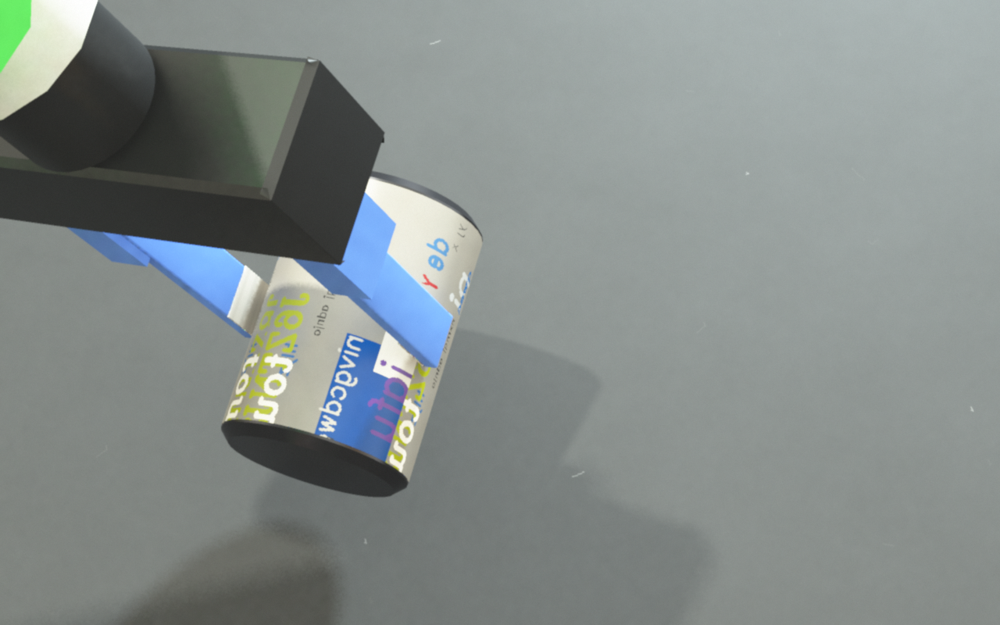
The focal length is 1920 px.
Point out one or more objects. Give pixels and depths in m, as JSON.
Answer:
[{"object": "can", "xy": [344, 366], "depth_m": 0.702}]

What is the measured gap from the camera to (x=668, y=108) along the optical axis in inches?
36.71

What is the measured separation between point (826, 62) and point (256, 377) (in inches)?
14.90

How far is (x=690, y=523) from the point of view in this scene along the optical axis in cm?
78.8

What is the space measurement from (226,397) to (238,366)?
17mm

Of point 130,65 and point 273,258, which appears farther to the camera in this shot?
point 273,258

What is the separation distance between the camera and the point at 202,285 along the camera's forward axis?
0.714m

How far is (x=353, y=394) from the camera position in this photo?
70.0cm

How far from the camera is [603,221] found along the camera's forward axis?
2.914 feet

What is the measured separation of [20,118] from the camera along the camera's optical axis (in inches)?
21.38

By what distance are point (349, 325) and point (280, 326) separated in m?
0.027

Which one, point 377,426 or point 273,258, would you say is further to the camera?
point 273,258

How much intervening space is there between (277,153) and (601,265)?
341 mm

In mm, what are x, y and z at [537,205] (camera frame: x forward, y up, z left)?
(894, 50, -17)

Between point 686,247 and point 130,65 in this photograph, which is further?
point 686,247

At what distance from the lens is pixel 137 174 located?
1.859 feet

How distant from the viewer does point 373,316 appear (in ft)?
2.212

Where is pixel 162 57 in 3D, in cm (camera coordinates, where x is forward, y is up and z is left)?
(58.0, 7.7, 10.2)
